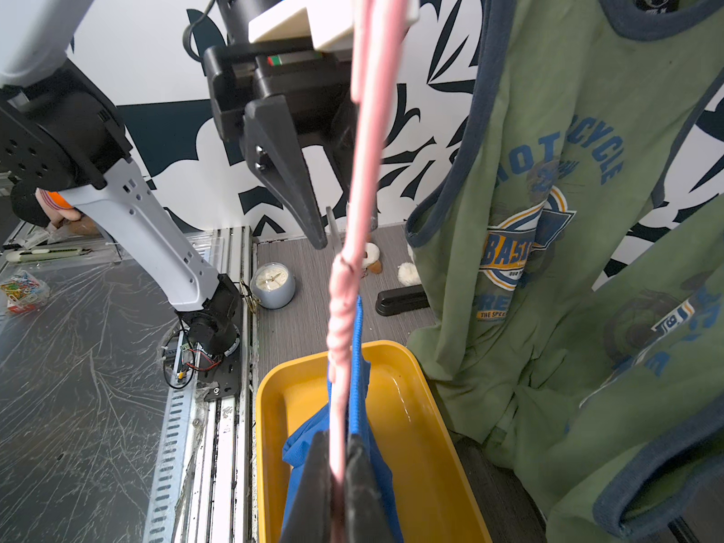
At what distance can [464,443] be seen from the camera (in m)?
0.47

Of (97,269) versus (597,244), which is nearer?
(597,244)

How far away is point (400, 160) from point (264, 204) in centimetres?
34.4

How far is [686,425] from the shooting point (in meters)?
0.18

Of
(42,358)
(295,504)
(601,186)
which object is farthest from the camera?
(42,358)

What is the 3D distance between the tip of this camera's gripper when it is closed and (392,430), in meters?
0.42

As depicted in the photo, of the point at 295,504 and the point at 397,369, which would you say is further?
the point at 397,369

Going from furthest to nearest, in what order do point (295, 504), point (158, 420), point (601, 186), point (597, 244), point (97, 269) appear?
point (97, 269), point (158, 420), point (597, 244), point (601, 186), point (295, 504)

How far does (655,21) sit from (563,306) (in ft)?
1.04

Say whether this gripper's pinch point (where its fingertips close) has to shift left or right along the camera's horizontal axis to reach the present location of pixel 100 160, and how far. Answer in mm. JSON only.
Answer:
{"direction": "left", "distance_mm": 269}

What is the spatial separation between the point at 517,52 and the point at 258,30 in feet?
0.66

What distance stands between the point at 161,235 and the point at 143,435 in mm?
302

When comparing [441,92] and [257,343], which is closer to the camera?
[257,343]

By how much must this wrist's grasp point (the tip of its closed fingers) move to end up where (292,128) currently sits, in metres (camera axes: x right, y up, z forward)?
(-0.035, 0.125, 0.072)

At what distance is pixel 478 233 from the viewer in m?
0.33

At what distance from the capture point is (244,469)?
0.43 m

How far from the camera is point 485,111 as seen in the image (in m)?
0.26

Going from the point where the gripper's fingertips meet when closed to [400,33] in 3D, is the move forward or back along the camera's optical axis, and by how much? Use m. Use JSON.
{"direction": "back", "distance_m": 0.042}

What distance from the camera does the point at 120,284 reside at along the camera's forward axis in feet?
2.08

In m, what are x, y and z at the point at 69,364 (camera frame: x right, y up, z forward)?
(-0.523, -0.156, 0.518)

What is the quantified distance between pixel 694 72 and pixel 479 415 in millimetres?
416

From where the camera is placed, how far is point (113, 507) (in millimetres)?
396

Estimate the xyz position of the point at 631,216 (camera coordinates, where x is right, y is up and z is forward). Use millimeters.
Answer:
(330, 62, 390)

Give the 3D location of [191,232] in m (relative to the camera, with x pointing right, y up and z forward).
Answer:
(-0.430, 0.092, 0.747)

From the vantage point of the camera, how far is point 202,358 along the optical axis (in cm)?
51.7

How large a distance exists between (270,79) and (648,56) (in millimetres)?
336

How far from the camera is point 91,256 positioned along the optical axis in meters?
0.68
